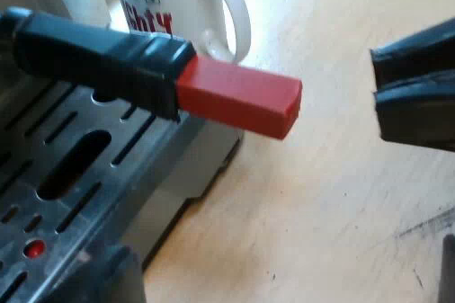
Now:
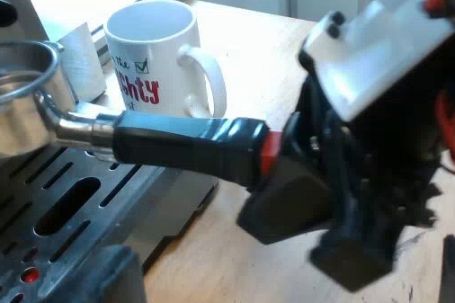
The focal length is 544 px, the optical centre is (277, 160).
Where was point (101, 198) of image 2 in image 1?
[112, 154]
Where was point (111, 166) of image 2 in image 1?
[123, 116]
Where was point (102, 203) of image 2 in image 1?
[114, 161]
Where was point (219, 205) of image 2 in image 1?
[246, 160]
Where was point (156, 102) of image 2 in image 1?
hidden
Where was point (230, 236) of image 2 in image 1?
[260, 197]
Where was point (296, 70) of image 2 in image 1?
[324, 1]
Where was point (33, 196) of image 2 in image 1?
[33, 153]
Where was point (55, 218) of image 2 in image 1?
[60, 178]
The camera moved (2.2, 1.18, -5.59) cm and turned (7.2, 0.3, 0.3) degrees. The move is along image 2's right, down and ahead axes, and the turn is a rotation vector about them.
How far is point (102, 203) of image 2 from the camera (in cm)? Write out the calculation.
In image 1: (114, 161)
Lens distortion: small
With the camera's turn undone = (114, 161) rotated by (-7.2, -0.3, -0.3) degrees = (110, 231)
Disparity in y = 231 - 203 = 28 px
Pixels from centre = 231 - 160 = 71 px
Depth = (focal length × move down - pixels from centre × move ahead) / disparity = (544 × 1.18 - 71 × (-5.59)) / 28 = (641.92 - (-396.89)) / 28 = 1038.81 / 28 = 37.1 cm
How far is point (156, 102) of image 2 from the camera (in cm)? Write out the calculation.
In image 1: hidden, so can't triangulate
Depth by eye ≈ 49.5 cm
